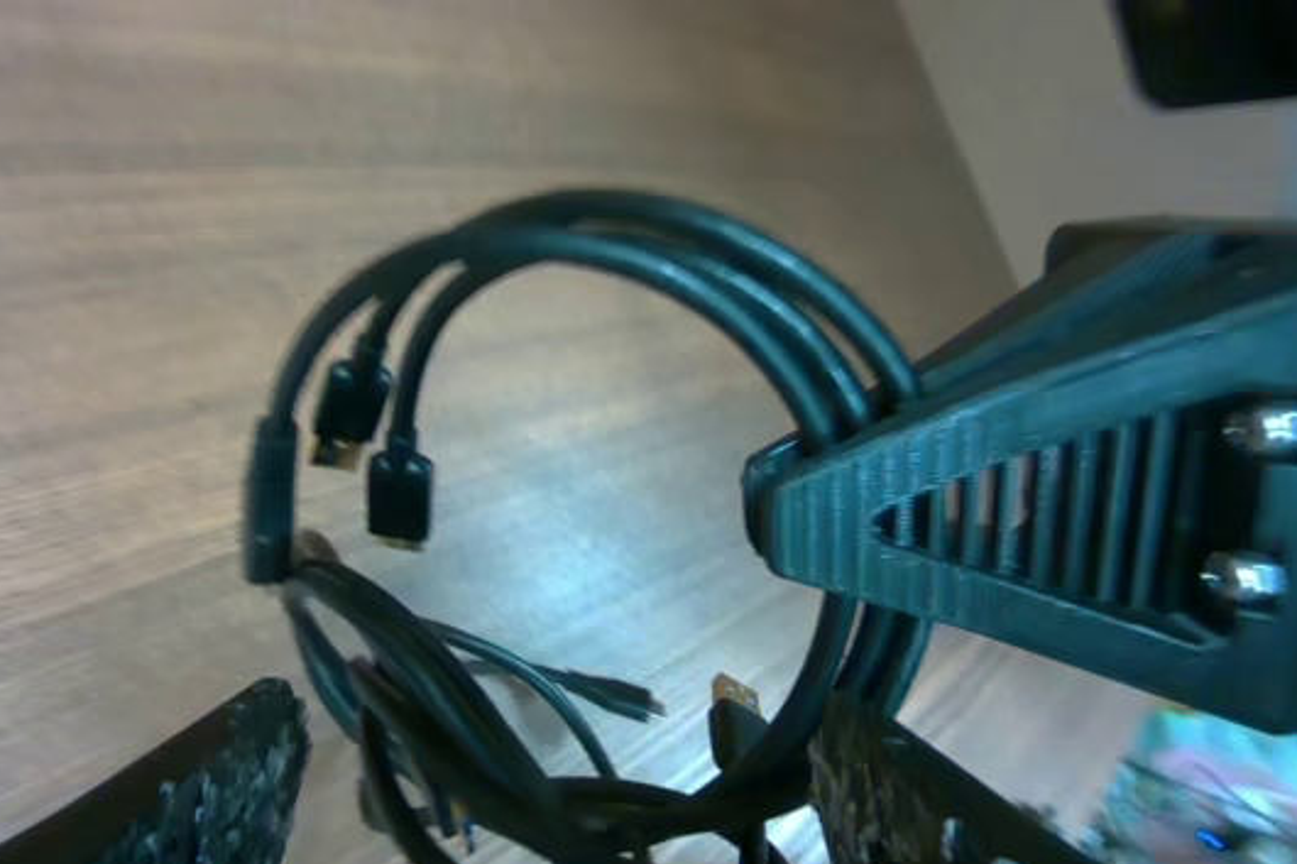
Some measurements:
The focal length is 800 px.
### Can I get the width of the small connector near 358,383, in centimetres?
1.3 centimetres

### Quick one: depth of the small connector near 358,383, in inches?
6.7 inches

